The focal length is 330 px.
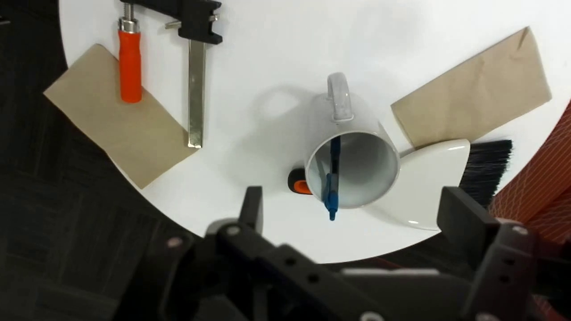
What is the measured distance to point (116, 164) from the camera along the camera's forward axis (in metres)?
0.440

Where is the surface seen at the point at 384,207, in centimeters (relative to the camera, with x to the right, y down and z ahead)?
(13.5, 6.4, 45.9)

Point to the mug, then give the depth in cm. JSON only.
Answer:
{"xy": [366, 174], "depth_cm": 36.0}

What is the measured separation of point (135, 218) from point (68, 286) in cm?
65.1

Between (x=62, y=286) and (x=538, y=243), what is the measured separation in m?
2.082

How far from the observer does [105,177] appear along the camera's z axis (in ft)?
4.327

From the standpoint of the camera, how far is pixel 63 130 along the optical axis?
121.0 cm

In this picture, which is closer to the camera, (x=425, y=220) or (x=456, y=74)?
(x=456, y=74)

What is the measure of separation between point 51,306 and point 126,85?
77.13 inches

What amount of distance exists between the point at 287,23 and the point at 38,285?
1.978 meters

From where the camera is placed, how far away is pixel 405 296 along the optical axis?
87 mm

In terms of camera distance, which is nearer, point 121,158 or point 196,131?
point 196,131

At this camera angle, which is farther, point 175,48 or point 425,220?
point 425,220

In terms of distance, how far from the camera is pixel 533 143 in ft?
1.443

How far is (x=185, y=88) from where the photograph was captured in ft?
1.285

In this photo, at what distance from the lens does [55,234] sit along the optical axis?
1477 millimetres

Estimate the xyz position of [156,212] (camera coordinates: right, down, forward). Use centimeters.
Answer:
(-56.9, 22.2, 141.7)

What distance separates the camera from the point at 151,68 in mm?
377
